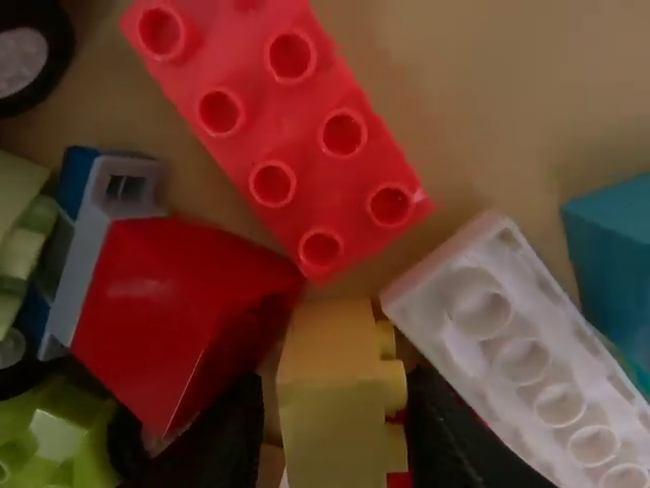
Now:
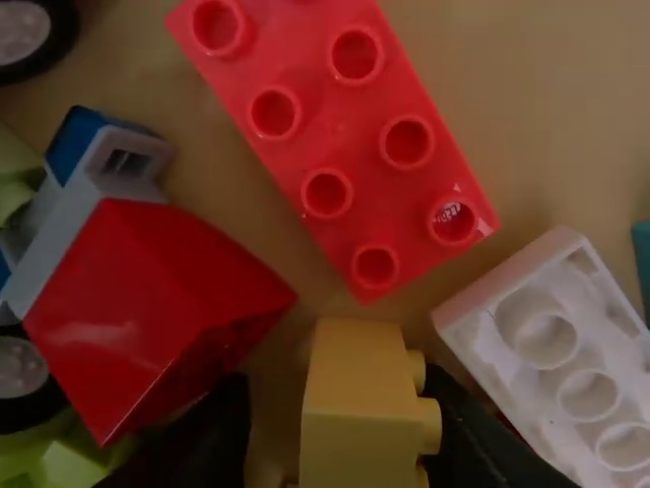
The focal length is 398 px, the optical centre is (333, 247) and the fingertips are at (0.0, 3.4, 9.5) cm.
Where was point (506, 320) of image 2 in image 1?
[447, 297]
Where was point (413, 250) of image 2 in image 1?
[355, 233]
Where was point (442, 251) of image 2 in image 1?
[381, 233]
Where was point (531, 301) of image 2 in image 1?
[467, 278]
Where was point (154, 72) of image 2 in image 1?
[131, 89]
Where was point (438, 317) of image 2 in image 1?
[384, 296]
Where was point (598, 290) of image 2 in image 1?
[527, 266]
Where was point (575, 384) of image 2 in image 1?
[513, 352]
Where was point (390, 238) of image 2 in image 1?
[333, 223]
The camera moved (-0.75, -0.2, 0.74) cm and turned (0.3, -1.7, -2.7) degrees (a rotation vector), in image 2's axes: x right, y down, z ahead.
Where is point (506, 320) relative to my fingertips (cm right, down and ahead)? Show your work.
Same point in image 1: (447, 297)
Lens distortion: small
Corrected for the turn = (447, 297) rotated by (-0.3, 1.7, 2.7) degrees = (457, 305)
Shift in x = 457 - 506 = -49 px
Pixels from centre = 457 - 333 = 124 px
Depth = (focal length * move right - pixels from centre * move ahead) / shift = (398 * (-0.75) - 124 * 0.74) / (-49) = (-298.5 - 91.76) / (-49) = -390.26 / (-49) = 8.0 cm
Right of the camera = (x - centre x) * depth / focal length = (506 - 333) * 8.0 / 398 = 3.5 cm
Down from the camera = (y - centre y) * depth / focal length = (320 - 247) * 8.0 / 398 = 1.5 cm
From the fingertips = (right, down, depth) - fingertips = (3.5, 1.5, 8.0) - (0.0, 3.4, 9.5) = (3.5, -1.9, -1.5) cm
Is that point where the fingertips would close? no
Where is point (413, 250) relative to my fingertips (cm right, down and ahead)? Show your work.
Same point in image 1: (355, 233)
Lens distortion: small
Corrected for the turn = (355, 233) rotated by (-0.3, 1.7, 2.7) degrees = (367, 236)
Shift in x = 367 - 413 = -46 px
Pixels from centre = 367 - 333 = 34 px
Depth = (focal length * move right - pixels from centre * move ahead) / shift = (398 * (-0.75) - 34 * 0.74) / (-46) = (-298.5 - 25.16) / (-46) = -323.66 / (-46) = 7.0 cm
Right of the camera = (x - centre x) * depth / focal length = (413 - 333) * 7.0 / 398 = 1.4 cm
Down from the camera = (y - centre y) * depth / focal length = (250 - 247) * 7.0 / 398 = 0.1 cm
From the fingertips = (right, down, depth) - fingertips = (1.4, 0.1, 7.0) - (0.0, 3.4, 9.5) = (1.4, -3.3, -2.5) cm
Is that point where the fingertips would close? no
